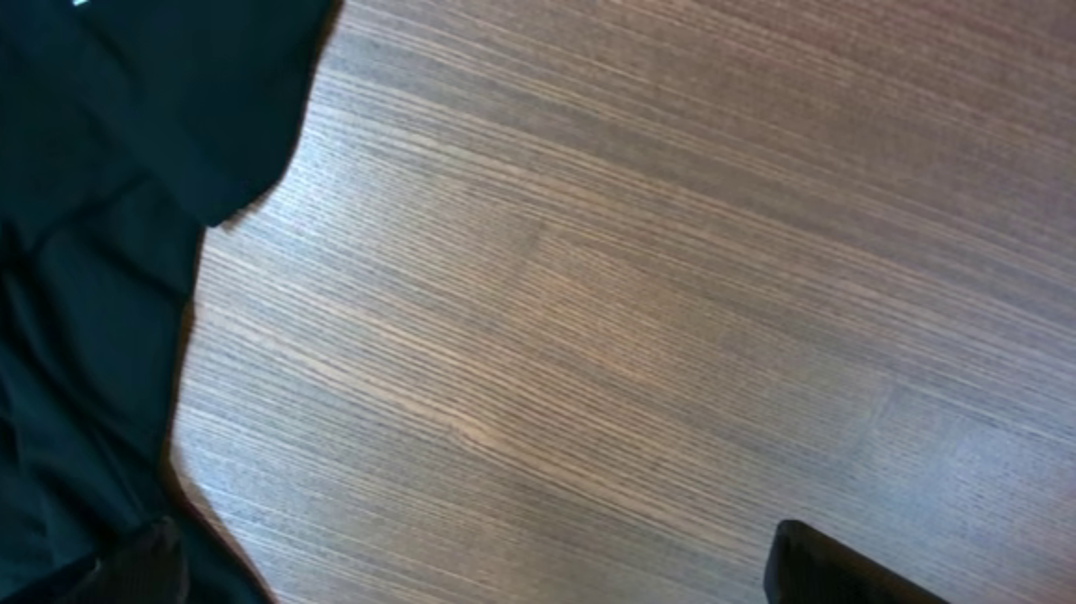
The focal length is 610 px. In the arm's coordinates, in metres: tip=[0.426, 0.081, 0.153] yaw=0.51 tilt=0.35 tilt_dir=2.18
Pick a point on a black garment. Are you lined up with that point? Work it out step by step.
Black garment: at (92, 122)
Spot straight below the gripper: (491, 373)
Gap right in the image ≈ -0.161 m
Gap up in the image ≈ 0.101 m
Image right, in the arm's axes = (cos(yaw), sin(yaw)) = (cos(0.51), sin(0.51)) = (0.873, 0.488)
Image up, in the arm's axes = (-sin(yaw), cos(yaw)) = (-0.488, 0.873)
Move = gap right · image right + gap up · image up = -0.161 · (0.873, 0.488) + 0.101 · (-0.488, 0.873) = (-0.190, 0.010) m
New position = tip + move = (0.426, 0.081) + (-0.190, 0.010) = (0.236, 0.091) m
Length of the move = √((-0.190)² + 0.010²) = 0.190 m
Lined up (within 0.02 m)? 0.190 ≥ 0.02, so no
